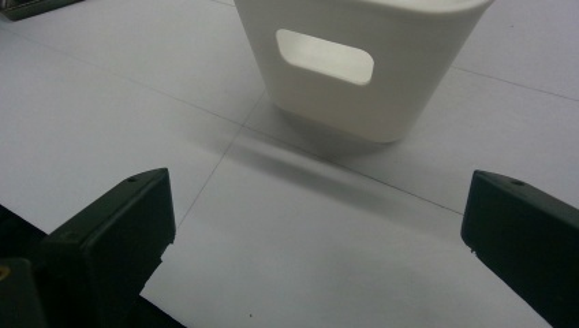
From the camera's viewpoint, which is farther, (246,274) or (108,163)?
(108,163)

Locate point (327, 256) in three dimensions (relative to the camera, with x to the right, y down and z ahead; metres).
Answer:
(0.019, 0.047, 0.150)

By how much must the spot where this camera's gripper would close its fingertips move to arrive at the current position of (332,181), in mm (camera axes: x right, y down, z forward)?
(16, 3, 54)

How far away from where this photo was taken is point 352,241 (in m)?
0.152

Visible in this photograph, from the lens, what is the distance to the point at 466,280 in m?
0.140

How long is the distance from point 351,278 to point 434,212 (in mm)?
56

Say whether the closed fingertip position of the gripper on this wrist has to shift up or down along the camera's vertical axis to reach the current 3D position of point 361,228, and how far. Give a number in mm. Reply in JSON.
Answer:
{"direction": "down", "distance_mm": 27}

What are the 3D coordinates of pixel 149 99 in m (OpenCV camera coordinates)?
(-0.095, -0.044, 0.202)

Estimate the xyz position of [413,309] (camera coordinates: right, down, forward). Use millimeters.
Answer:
(58, 68, 137)

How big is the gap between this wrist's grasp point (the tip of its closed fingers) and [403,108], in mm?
55

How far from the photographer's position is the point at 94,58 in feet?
0.733

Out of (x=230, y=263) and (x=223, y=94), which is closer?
(x=230, y=263)

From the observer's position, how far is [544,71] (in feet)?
0.604

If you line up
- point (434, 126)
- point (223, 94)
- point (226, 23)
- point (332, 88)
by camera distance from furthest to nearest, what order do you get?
point (226, 23) > point (223, 94) > point (434, 126) > point (332, 88)

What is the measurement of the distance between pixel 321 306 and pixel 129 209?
10.6 cm

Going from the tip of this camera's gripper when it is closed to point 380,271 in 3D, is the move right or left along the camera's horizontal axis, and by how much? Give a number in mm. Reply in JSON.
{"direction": "right", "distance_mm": 36}

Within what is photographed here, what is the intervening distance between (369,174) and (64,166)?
18.7 cm

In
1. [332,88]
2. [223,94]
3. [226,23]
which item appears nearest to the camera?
[332,88]

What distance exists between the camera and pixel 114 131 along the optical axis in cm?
19.3

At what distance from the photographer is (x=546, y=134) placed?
0.167 meters

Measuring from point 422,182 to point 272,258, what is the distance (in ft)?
0.297

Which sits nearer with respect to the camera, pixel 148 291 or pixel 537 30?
pixel 148 291

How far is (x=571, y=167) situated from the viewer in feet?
0.520

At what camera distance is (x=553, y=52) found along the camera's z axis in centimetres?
18.9

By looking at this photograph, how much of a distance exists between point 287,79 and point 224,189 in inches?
2.77

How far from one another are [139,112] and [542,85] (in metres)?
0.256

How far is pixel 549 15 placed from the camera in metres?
0.202
